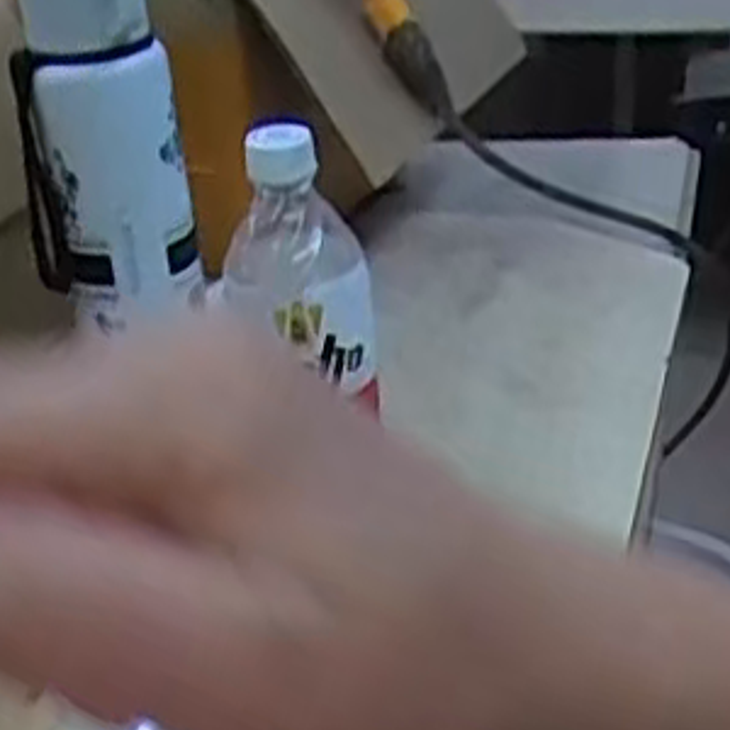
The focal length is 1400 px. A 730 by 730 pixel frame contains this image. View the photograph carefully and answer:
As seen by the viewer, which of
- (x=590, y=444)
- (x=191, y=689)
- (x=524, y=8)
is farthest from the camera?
(x=524, y=8)

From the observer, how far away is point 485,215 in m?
0.97

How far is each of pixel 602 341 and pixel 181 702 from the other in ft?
2.17

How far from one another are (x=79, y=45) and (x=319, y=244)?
0.536 feet

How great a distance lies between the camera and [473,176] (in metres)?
0.94

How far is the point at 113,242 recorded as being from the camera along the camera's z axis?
0.73 metres

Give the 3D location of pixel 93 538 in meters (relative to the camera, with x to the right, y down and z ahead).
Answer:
(-0.032, 0.021, 0.165)

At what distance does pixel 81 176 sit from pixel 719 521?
1.47 m

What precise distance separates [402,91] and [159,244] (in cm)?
22.8

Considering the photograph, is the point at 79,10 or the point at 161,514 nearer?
the point at 161,514

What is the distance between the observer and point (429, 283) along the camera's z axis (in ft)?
2.94

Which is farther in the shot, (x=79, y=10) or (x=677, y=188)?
(x=677, y=188)

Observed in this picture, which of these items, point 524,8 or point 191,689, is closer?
point 191,689

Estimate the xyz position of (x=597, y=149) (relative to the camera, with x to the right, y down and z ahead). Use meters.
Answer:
(0.186, -0.171, 1.136)

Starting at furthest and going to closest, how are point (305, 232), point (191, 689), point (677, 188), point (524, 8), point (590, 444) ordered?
point (524, 8), point (677, 188), point (590, 444), point (305, 232), point (191, 689)

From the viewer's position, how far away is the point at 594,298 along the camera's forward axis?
0.85 metres

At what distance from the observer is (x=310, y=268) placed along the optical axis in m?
0.64

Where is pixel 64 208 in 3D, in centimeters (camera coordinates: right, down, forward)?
(-15.4, -8.0, 73.1)

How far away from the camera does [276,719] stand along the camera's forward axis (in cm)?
16.5

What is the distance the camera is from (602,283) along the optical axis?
2.851 feet

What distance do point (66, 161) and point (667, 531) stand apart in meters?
0.62

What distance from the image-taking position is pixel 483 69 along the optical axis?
1.04 metres
